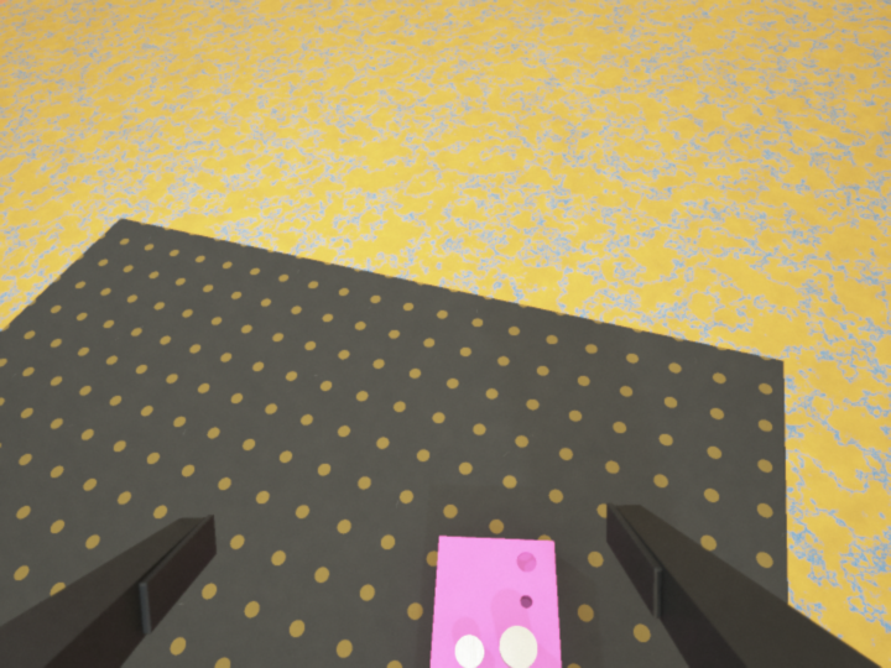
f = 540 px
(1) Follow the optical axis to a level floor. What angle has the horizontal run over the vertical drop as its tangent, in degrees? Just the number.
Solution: 38
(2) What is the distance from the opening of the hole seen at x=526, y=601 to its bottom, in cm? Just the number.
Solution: 1.4
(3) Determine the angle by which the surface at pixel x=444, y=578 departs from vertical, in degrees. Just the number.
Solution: 90
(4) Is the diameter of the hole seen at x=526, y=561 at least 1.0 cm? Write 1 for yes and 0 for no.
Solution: 1
